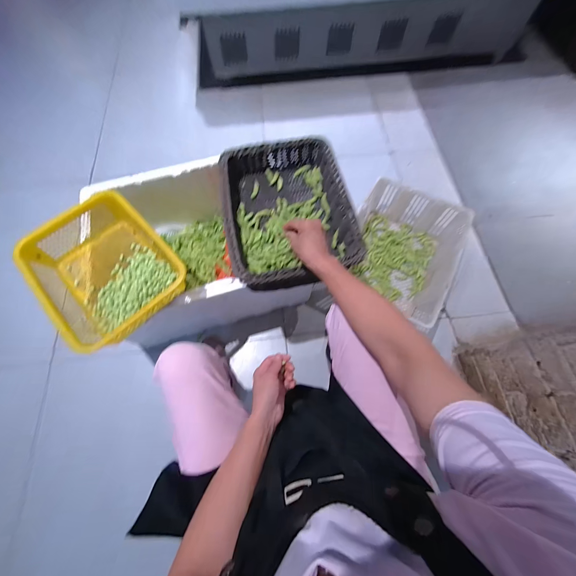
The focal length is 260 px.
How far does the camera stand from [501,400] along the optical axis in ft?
2.393

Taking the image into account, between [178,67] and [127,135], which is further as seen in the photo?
[178,67]

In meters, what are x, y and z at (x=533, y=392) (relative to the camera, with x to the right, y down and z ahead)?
(0.594, 0.253, 0.632)

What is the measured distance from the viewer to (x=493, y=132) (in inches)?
54.62

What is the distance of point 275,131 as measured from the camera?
1.316m

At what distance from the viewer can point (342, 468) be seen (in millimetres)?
377

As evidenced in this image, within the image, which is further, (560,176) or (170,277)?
(560,176)

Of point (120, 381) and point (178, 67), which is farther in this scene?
point (178, 67)

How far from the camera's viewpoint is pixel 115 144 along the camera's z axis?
1.279 metres

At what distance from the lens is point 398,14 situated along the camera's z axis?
3.808 ft

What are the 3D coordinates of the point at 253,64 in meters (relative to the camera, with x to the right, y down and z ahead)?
(-0.171, -1.104, 1.285)

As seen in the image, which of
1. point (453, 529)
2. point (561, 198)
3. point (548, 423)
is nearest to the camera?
point (453, 529)

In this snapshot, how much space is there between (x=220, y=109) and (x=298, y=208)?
107.6 centimetres

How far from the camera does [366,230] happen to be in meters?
1.058

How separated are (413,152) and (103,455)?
1.717 meters

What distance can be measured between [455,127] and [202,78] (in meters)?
1.452

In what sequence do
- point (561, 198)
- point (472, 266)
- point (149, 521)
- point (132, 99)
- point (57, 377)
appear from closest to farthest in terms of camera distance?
point (149, 521) < point (57, 377) < point (472, 266) < point (561, 198) < point (132, 99)

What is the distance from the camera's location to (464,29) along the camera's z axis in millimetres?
1230

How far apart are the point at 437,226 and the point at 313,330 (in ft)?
2.042

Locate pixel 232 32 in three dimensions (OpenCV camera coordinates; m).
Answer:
(-0.253, -1.158, 1.181)

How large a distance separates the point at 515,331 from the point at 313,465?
90.0 centimetres

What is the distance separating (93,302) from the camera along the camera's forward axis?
631 millimetres

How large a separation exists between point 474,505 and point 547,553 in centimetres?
4.8
